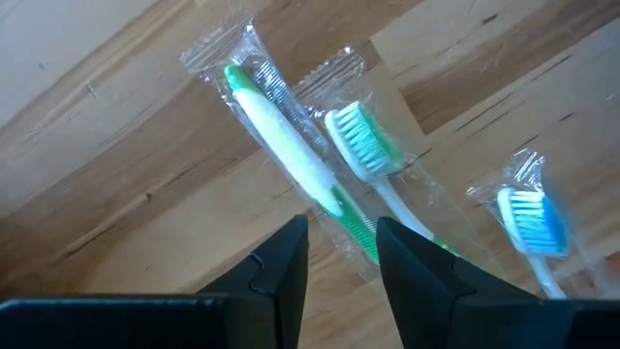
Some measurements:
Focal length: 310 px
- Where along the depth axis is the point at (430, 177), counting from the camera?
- about 12.7 cm
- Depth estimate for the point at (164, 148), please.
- about 12.7 cm
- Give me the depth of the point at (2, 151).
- about 12.7 cm
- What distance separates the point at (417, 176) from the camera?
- about 12.7 cm
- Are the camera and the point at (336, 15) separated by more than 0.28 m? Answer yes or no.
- no
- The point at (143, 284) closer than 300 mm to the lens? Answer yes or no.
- yes
